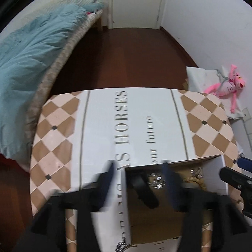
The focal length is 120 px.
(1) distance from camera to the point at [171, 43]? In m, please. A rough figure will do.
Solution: About 1.35 m.
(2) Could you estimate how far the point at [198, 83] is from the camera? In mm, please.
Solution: 679 mm or so.
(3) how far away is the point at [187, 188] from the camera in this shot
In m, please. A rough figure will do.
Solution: It's 0.07 m away.
